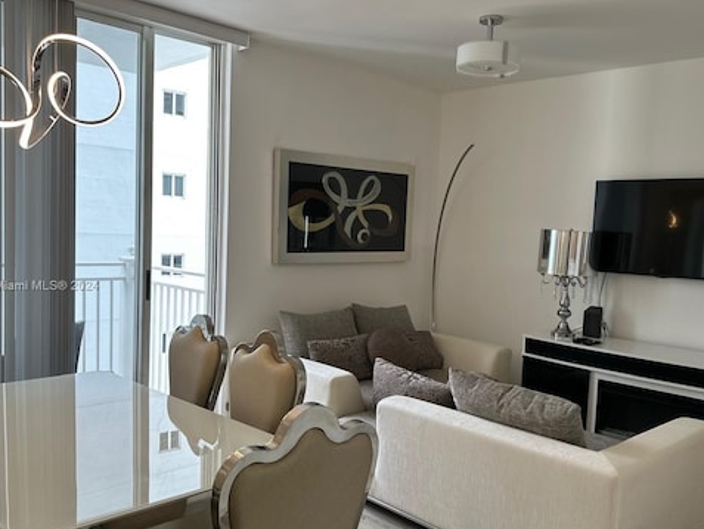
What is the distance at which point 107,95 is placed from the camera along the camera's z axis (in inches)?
150

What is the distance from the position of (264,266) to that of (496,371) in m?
1.75

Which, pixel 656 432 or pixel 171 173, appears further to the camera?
pixel 171 173

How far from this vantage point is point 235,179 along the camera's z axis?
4367 millimetres

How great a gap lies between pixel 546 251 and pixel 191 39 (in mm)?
2656

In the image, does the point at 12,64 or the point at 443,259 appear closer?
the point at 12,64

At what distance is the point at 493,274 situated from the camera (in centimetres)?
533

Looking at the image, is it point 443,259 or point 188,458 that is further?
point 443,259

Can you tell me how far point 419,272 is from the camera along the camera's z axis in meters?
5.71

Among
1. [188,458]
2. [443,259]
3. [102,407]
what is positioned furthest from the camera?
[443,259]

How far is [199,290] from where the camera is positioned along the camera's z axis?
15.4ft

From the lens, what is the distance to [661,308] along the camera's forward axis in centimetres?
437

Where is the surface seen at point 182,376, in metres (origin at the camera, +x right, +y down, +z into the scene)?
(-0.72, 0.47, 2.86)

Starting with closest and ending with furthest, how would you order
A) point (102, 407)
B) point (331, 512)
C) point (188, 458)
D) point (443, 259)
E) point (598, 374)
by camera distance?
point (331, 512) < point (188, 458) < point (102, 407) < point (598, 374) < point (443, 259)

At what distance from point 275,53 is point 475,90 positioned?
177 cm

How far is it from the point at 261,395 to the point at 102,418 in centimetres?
54

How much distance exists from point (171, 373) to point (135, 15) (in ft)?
6.65

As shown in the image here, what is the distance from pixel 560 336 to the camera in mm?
4512

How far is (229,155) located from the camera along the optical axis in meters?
4.32

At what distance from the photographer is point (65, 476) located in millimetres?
1792

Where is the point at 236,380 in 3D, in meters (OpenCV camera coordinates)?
(-0.45, 0.45, 2.62)

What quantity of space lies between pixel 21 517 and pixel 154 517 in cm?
39

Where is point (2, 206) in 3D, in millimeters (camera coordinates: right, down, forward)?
(-1722, -285, 3404)
